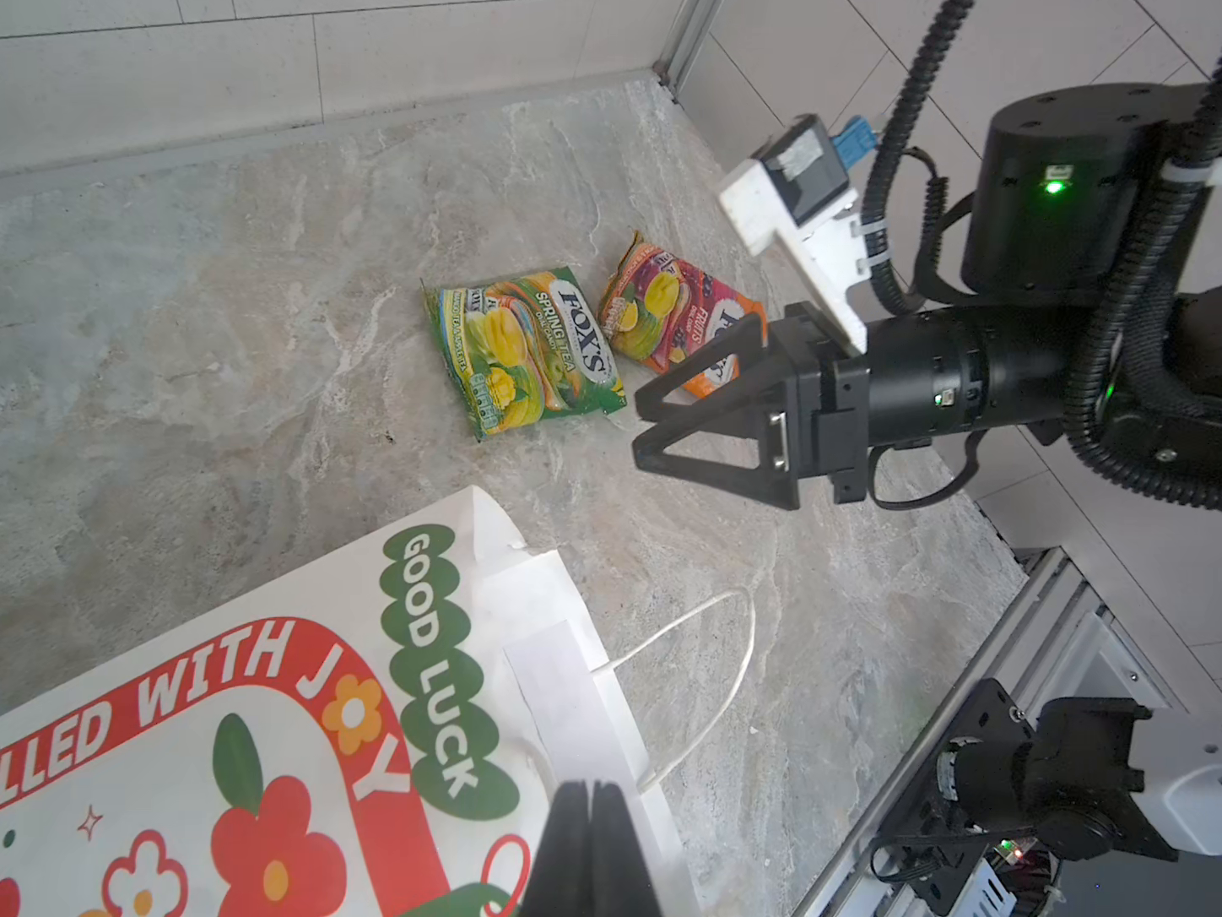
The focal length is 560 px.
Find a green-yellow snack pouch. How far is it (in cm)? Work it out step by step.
Location: (523, 344)
Endpoints: (447, 366), (603, 335)
Span in the image = √((603 − 447)² + (366 − 335)²) = 159 px
Real span ≈ 13.9 cm
Distance = focal length × real span ÷ span in the image = 560 × 13.9 ÷ 159 = 49.0 cm
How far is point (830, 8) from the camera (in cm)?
60.2
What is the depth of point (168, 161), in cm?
45.1
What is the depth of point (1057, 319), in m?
0.242
